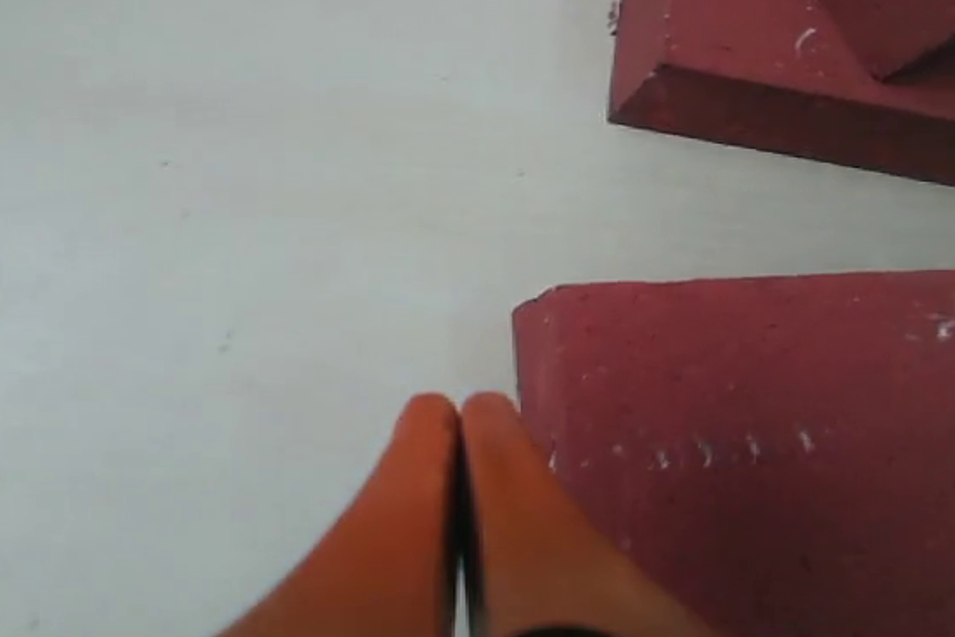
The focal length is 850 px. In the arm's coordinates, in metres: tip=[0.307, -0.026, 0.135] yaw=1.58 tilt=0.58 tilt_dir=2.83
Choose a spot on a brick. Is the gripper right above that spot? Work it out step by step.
Brick: pixel (784, 445)
Where the gripper would land: (358, 424)
Offset right in the picture: about 0.108 m
Offset up in the picture: about -0.005 m
Picture right, in the arm's axes = (cos(yaw), sin(yaw)) = (cos(1.58), sin(1.58)) = (-0.009, 1.000)
Picture up, in the arm's axes = (-sin(yaw), cos(yaw)) = (-1.000, -0.009)
Move = offset right * picture right + offset up * picture up = 0.108 * (-0.009, 1.000) + (-0.005) * (-1.000, -0.009) = (0.004, 0.108) m
Goal = tip + move = (0.307, -0.026) + (0.004, 0.108) = (0.311, 0.082) m
Distance to move = sqrt(0.004^2 + 0.108^2) = 0.108 m
Lined up (within 0.02 m)? 0.108 >= 0.02, so no
